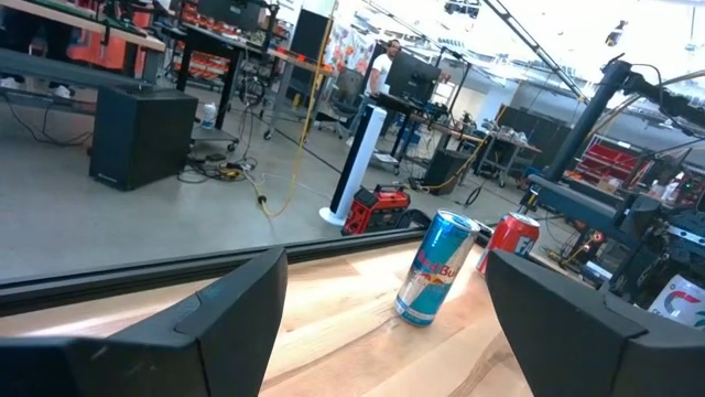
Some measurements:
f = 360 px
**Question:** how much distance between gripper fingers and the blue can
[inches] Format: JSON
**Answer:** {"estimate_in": 11.7}

